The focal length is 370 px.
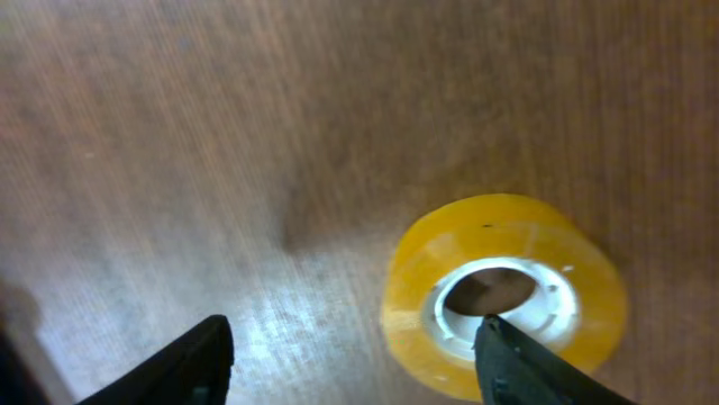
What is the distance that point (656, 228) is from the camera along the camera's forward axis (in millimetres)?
95

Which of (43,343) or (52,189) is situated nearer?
(52,189)

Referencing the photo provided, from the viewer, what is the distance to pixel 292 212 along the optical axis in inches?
4.27

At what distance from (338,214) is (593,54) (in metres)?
0.08

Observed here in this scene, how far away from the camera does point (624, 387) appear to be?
0.363ft

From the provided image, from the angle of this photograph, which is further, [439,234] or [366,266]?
[366,266]

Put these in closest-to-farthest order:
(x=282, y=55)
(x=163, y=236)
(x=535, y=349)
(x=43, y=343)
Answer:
(x=535, y=349), (x=282, y=55), (x=163, y=236), (x=43, y=343)

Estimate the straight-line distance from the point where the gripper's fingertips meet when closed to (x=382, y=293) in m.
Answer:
0.02

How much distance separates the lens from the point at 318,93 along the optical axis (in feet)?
0.32

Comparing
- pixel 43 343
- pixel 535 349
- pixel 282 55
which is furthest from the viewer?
pixel 43 343

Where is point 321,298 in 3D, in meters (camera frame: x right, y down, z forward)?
(-0.012, 0.030, 0.116)

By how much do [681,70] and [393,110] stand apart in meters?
0.07

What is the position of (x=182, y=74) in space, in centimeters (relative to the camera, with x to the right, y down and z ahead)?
(-4.9, -3.6, 10.0)

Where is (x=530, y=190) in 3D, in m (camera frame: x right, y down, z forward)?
(0.045, -0.003, 0.097)

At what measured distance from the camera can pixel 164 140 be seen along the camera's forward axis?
4.23 inches

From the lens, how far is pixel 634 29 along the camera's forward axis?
0.270 ft

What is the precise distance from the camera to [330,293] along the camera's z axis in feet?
0.38

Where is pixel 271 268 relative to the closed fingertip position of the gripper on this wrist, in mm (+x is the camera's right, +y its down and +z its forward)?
(-27, -13, 20)

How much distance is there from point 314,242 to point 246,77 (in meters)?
0.05

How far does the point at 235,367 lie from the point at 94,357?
0.192ft

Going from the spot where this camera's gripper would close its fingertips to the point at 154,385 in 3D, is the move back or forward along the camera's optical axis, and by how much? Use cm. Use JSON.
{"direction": "back", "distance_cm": 3.4}

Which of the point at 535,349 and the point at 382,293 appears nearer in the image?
the point at 535,349

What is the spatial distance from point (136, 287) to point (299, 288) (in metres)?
0.06

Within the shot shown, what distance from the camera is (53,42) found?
0.337ft

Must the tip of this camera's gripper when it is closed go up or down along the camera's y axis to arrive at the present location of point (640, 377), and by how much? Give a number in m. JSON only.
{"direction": "down", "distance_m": 0.019}

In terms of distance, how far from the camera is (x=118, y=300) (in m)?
0.13

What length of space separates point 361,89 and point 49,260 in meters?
0.13
